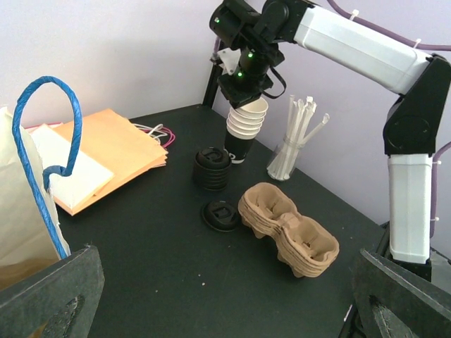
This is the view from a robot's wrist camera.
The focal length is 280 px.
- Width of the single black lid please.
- 2.9 in.
